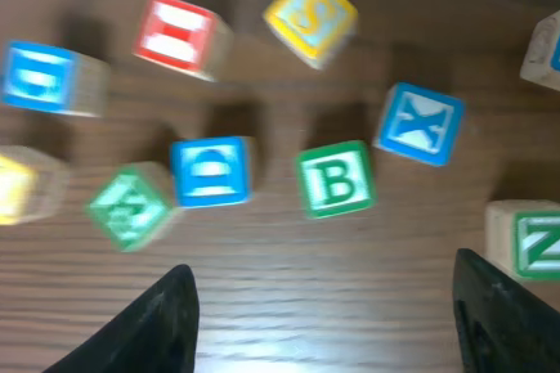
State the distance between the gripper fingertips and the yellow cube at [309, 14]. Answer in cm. around 12.6 cm
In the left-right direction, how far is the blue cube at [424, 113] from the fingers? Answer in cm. 4.8 cm right
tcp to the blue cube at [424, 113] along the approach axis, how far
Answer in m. around 0.098 m
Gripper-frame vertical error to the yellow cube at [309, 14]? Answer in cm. 4.5 cm up
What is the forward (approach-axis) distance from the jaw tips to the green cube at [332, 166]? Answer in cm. around 9.1 cm
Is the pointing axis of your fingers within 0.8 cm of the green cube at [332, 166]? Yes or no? no
